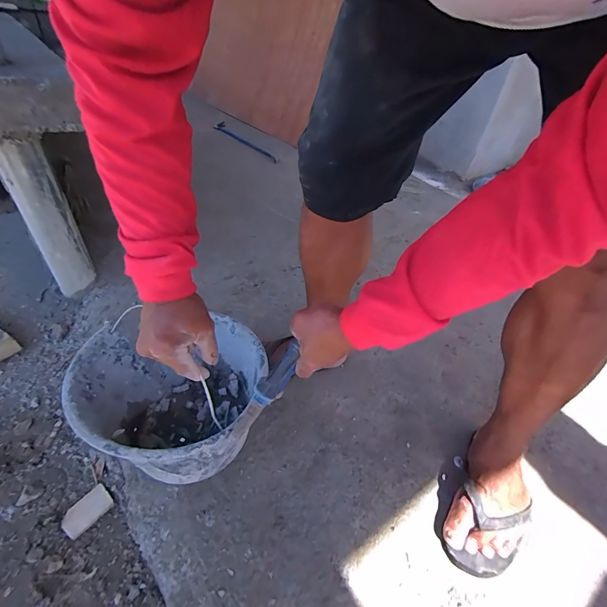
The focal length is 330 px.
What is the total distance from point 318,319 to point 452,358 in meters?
0.545

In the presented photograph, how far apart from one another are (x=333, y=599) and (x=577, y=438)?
21.85 inches

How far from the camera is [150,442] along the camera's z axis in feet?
1.835

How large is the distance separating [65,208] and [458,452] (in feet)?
3.131

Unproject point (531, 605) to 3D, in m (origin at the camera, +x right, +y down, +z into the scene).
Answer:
(0.307, 0.407, 0.441)

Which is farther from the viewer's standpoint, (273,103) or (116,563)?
(273,103)

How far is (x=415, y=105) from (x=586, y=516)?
69.0 centimetres

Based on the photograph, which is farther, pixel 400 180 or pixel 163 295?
pixel 400 180

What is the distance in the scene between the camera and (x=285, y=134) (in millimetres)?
2007

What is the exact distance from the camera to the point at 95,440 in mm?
395

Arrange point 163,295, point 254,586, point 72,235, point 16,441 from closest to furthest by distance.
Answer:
point 163,295, point 254,586, point 16,441, point 72,235

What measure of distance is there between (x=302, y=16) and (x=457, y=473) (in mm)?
2272

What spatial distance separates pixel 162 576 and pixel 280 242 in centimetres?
88.8

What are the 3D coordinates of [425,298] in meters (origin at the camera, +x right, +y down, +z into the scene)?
(0.110, -0.004, 0.296)

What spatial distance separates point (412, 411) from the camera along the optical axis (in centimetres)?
65.6

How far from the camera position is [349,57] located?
36.9 cm

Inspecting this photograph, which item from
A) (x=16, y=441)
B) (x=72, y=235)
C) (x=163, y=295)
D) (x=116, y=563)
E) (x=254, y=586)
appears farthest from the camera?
(x=72, y=235)

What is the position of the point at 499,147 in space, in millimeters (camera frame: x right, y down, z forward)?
(1012, -804, 1693)

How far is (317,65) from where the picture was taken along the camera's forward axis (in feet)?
6.143

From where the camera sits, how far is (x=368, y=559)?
0.465m

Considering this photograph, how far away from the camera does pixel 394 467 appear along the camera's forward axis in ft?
1.869

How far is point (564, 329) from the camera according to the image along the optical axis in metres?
0.370

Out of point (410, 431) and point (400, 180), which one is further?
point (410, 431)
